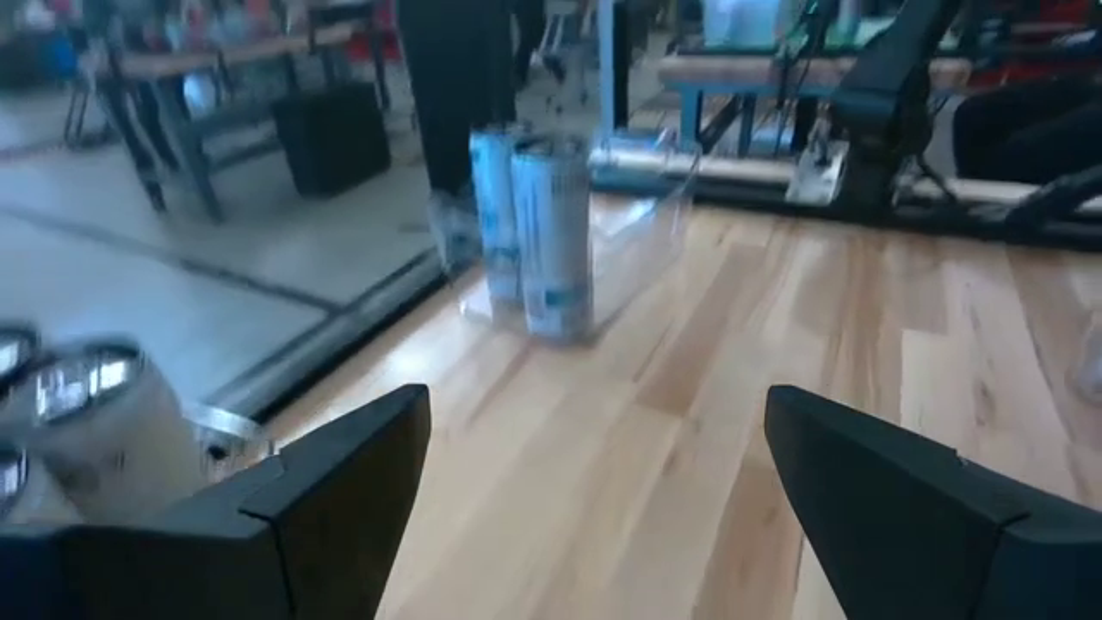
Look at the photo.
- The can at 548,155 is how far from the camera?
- The camera is 39.7 cm from the can at 548,155.
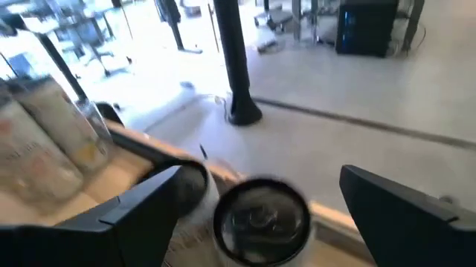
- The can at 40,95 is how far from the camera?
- The camera is 31.4 cm from the can at 40,95.
